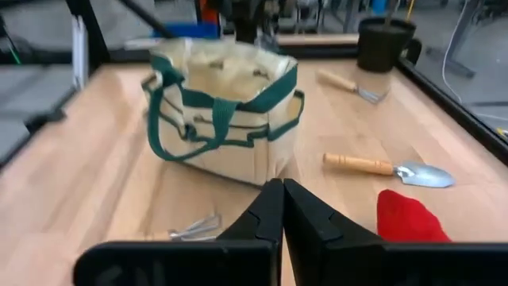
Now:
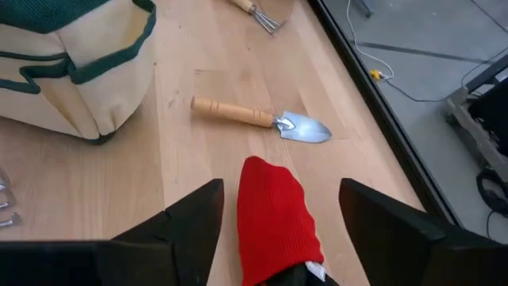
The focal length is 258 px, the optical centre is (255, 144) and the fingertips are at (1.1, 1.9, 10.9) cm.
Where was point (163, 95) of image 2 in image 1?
[299, 155]
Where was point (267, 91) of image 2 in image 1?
[381, 148]
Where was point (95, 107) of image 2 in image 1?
[272, 158]
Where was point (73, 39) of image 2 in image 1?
[272, 115]
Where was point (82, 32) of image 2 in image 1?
[276, 111]
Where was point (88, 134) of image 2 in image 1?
[260, 180]
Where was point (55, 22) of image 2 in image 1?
[268, 106]
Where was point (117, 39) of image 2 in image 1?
[286, 115]
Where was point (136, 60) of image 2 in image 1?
[297, 126]
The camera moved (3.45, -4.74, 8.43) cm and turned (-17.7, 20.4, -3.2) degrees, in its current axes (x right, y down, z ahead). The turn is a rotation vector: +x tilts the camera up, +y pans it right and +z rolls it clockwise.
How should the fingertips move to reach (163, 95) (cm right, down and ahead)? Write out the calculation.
Same point in image 1: (299, 155)
Lens distortion: small
With the camera's turn undone = (299, 155) rotated by (17.7, -20.4, 3.2) degrees = (207, 73)
Disparity in x = 207 − 163 = 44 px
Pixels from centre = 207 − 255 = -48 px
Depth = (focal length × move right − pixels from centre × move ahead) / disparity = (258 × 3.45 − (-48) × 8.43) / 44 = (890.1 − (-404.64)) / 44 = 1294.74 / 44 = 29.4 cm
Right of the camera = (x − centre x) × depth / focal length = (163 − 255) × 29.4 / 258 = -10.5 cm
Down from the camera = (y − centre y) × depth / focal length = (95 − 144) × 29.4 / 258 = -5.6 cm
From the fingertips = (right, down, depth) − fingertips = (-10.5, -5.6, 29.4) − (1.1, 1.9, 10.9) = (-11.6, -7.5, 18.5) cm
If I closed now, would that point be between the fingertips? no
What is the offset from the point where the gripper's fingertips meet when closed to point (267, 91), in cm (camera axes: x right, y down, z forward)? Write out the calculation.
Same point in image 1: (381, 148)
Lens distortion: small
With the camera's turn undone = (381, 148) rotated by (17.7, -20.4, 3.2) degrees = (284, 73)
Disparity in y = 73 − 91 = -18 px
Pixels from centre = 73 − 144 = -71 px
Depth = (focal length × move down − pixels from centre × move ahead) / disparity = (258 × (-4.74) − (-71) × 8.43) / (-18) = (-1222.92 − (-598.53)) / (-18) = -624.39 / (-18) = 34.7 cm
Right of the camera = (x − centre x) × depth / focal length = (267 − 255) × 34.7 / 258 = 1.6 cm
Down from the camera = (y − centre y) × depth / focal length = (91 − 144) × 34.7 / 258 = -7.1 cm
From the fingertips = (right, down, depth) − fingertips = (1.6, -7.1, 34.7) − (1.1, 1.9, 10.9) = (0.5, -9.0, 23.8) cm
If I closed now, would that point be between the fingertips? no
